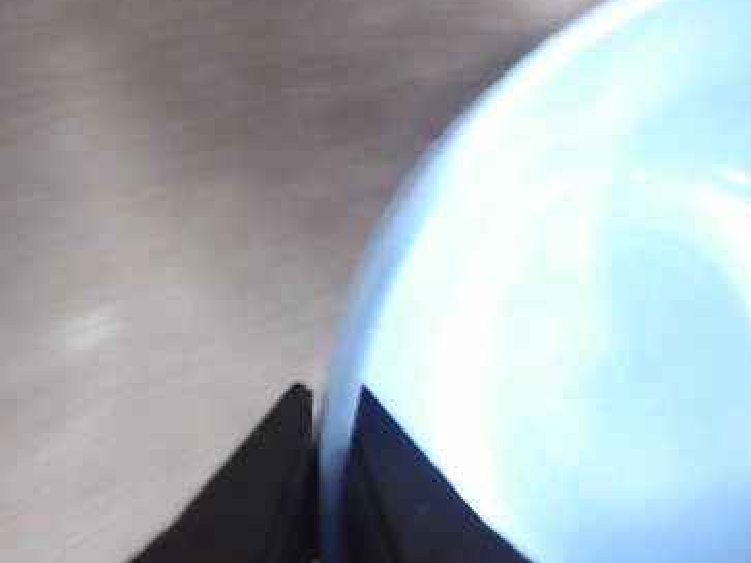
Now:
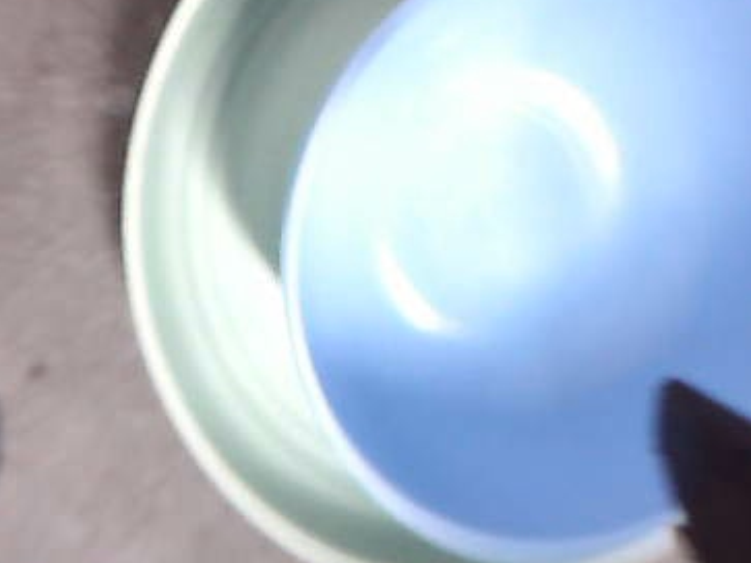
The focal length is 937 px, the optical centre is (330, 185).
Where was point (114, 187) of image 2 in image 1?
hidden
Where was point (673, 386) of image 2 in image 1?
on the gripper
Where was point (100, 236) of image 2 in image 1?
hidden
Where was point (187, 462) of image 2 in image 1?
hidden
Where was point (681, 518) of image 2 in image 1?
on the gripper
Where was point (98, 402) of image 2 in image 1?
hidden
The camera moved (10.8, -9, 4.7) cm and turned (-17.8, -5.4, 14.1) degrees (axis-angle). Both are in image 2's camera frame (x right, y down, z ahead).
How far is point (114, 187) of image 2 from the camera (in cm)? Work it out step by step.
Same point in image 1: hidden, so can't triangulate
Estimated depth ≈ 22.8 cm
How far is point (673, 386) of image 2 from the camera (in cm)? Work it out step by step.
Same point in image 1: it moves with the camera, so can't triangulate
Estimated depth ≈ 11.8 cm
